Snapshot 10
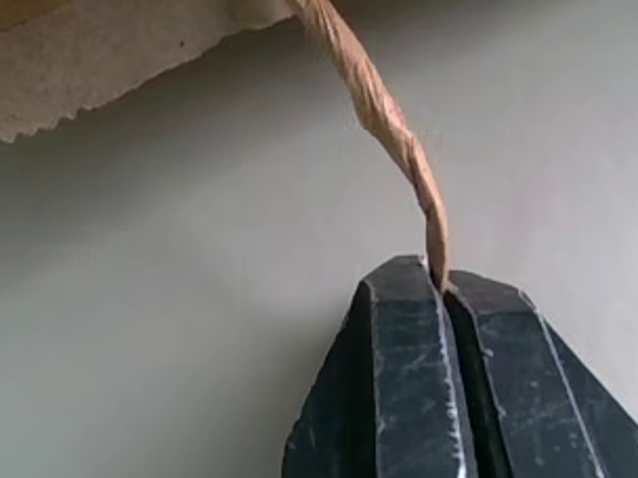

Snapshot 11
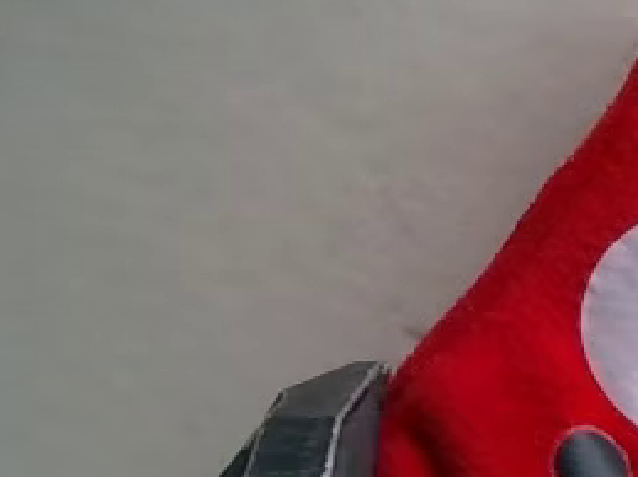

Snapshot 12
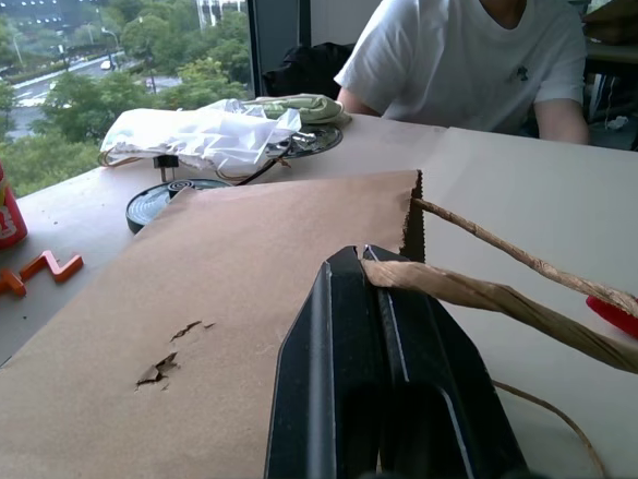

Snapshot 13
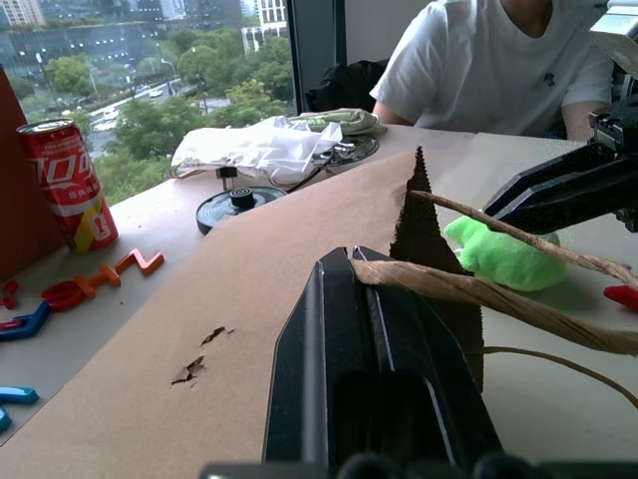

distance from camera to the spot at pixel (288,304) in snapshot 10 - 111 mm.
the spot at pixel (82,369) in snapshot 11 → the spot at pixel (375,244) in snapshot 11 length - 39 mm.
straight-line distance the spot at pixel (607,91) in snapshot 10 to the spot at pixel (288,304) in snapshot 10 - 62 mm.
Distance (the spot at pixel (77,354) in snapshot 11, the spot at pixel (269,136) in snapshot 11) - 36 mm.
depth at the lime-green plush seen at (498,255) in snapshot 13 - 308 mm.
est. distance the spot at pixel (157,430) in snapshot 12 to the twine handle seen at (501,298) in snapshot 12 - 90 mm.
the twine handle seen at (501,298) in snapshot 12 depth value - 72 mm.
